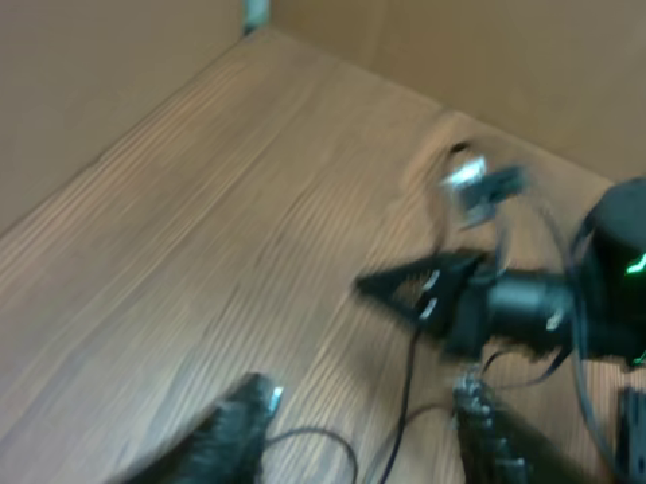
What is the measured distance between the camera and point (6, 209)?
0.525 meters

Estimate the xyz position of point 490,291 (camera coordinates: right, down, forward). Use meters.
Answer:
(0.115, 0.034, 0.289)

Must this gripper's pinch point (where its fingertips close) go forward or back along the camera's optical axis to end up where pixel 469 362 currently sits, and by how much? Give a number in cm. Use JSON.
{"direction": "forward", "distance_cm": 18.2}

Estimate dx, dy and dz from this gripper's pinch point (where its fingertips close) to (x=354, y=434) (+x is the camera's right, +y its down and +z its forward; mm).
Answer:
(25, 169, 362)

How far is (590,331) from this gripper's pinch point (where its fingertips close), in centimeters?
23.9

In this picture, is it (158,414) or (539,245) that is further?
(539,245)

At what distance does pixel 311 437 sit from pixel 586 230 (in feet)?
1.110

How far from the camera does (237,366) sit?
0.483 metres

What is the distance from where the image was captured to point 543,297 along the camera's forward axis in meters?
0.279

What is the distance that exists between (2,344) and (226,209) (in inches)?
10.81

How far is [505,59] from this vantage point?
0.686 meters

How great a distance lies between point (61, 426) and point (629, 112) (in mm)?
854

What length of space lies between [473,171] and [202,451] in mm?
265

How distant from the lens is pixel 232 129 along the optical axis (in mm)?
681

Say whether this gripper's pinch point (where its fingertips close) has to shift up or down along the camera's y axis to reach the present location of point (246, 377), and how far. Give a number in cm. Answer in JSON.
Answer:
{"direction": "down", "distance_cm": 11.1}

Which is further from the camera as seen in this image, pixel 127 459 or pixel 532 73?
pixel 532 73

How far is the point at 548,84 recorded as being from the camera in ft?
2.225

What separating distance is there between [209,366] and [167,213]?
0.212 metres

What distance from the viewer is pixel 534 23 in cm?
62.7

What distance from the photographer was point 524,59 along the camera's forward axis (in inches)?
26.44

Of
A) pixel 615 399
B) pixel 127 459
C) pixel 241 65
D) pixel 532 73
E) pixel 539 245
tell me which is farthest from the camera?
pixel 241 65

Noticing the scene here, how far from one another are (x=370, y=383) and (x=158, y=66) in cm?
52.5

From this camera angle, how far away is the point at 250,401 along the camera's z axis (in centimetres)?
8.5

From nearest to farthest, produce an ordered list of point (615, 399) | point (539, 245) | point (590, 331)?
point (590, 331), point (615, 399), point (539, 245)

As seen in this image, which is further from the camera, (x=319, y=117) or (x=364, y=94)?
(x=364, y=94)

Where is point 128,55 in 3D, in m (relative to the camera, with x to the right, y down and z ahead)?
(-0.248, -0.240, 0.588)

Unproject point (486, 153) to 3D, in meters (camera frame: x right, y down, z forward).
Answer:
(0.285, -0.154, 0.736)
